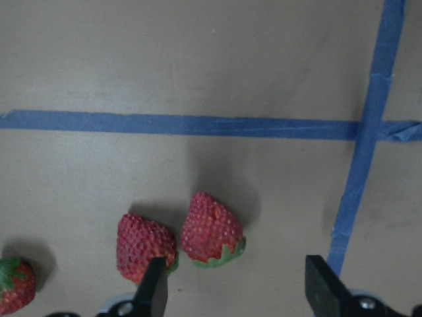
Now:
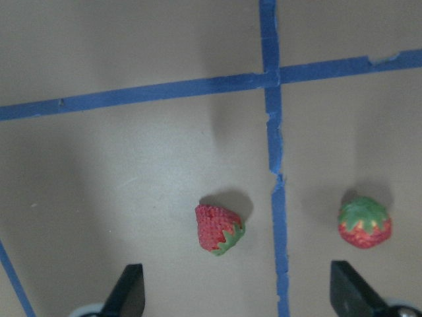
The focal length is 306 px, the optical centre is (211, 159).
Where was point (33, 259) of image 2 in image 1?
out of view
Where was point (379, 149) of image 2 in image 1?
[23, 209]
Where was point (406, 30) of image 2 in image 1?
[12, 86]
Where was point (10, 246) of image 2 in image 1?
out of view
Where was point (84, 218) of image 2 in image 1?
out of view
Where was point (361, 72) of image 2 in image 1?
out of view
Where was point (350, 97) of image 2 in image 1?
out of view
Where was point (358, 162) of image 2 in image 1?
[5, 219]
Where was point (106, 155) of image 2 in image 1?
out of view
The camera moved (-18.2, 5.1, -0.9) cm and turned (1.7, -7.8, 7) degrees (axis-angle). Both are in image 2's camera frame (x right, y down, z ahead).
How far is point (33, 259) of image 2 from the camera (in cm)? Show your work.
In image 1: out of view, so can't triangulate
Depth ≈ 26.0 cm
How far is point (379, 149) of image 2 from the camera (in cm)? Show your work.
In image 1: (23, 209)
Lens distortion: small
Without the rotation = (23, 209) rotated by (-1.7, 7.8, -7) degrees = (83, 233)
Parallax in x = 83 − 379 = -296 px
Pixels from centre = 83 − 211 = -128 px
Depth = (focal length × move right − pixels from centre × move ahead) / parallax = (306 × (-18.2) − (-128) × (-0.9)) / (-296) = (-5569.2 − 115.2) / (-296) = -5684.4 / (-296) = 19.2 cm
